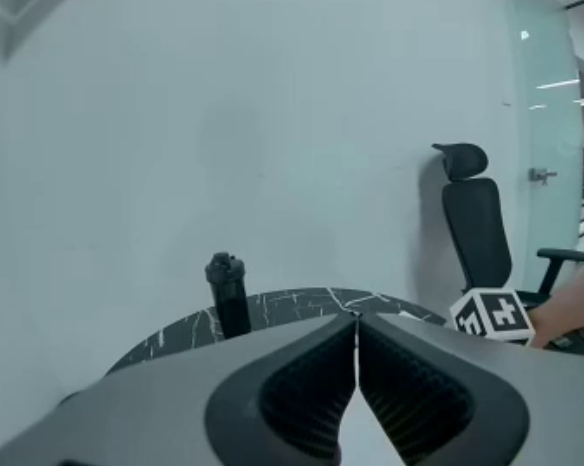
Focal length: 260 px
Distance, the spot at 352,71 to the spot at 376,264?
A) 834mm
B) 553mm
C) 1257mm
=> A)
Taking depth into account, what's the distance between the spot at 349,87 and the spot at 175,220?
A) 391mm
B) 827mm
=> B)
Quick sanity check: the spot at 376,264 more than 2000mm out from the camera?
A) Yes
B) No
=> B)
